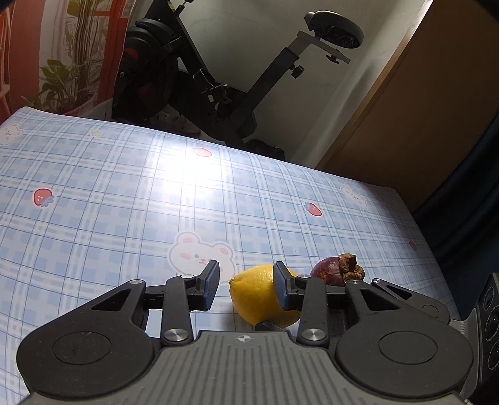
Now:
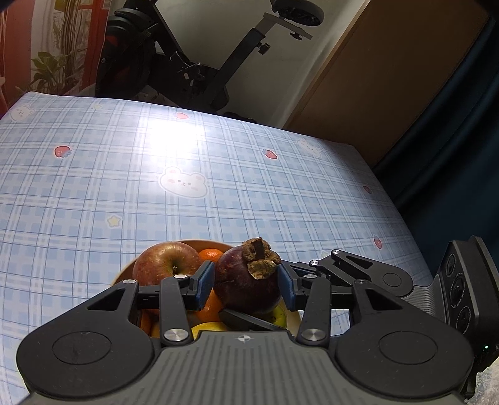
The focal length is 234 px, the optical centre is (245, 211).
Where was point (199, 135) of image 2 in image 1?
[225, 183]
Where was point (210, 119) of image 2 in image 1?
[239, 158]
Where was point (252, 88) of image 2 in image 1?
[280, 114]
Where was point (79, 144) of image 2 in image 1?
[65, 188]
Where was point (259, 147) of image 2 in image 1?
[300, 199]
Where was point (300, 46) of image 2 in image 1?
[337, 71]
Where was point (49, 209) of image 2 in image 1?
[21, 284]
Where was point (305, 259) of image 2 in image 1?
hidden
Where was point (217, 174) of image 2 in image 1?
[248, 244]
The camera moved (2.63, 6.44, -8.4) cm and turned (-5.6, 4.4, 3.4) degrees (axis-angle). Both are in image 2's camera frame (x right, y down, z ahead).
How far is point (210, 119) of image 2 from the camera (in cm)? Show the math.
In image 1: (239, 158)
Lens distortion: too large to triangulate
Depth ≈ 41.8 cm
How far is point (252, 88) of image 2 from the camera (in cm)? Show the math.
In image 1: (280, 114)
Lens distortion: too large to triangulate
Depth ≈ 117.1 cm
